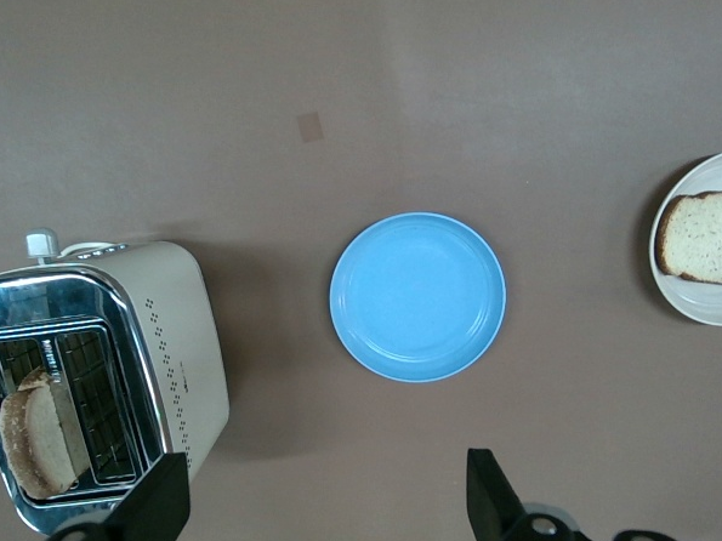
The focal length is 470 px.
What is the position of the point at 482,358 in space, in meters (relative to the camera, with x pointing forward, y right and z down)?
(0.568, 0.147, 0.107)

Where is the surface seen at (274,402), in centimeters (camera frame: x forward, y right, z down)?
(58.4, -10.8, 16.5)

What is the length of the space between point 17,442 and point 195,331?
177 millimetres

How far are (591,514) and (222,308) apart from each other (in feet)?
1.789

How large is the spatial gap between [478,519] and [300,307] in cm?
44.3

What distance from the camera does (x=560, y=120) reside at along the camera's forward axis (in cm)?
51.7

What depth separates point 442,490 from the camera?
60.2 centimetres

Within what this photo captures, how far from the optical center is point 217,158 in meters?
0.530

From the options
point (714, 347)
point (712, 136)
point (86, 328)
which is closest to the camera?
point (86, 328)

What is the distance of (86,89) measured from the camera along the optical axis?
1.702 feet

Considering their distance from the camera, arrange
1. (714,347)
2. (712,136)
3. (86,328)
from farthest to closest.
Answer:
1. (714,347)
2. (712,136)
3. (86,328)

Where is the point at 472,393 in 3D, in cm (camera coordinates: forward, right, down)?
(57.6, 13.8, 15.2)

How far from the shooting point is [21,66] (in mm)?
516

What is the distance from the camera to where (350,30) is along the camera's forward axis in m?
0.504

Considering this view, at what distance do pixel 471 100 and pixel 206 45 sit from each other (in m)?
0.292

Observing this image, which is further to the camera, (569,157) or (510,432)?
(510,432)

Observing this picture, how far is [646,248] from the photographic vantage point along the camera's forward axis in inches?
21.26

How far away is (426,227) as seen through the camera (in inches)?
20.67

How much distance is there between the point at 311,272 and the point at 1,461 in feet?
1.115

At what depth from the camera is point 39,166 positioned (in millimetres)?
535

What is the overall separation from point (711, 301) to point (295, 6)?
571 mm

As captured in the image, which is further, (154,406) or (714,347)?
(714,347)

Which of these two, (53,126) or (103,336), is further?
(53,126)
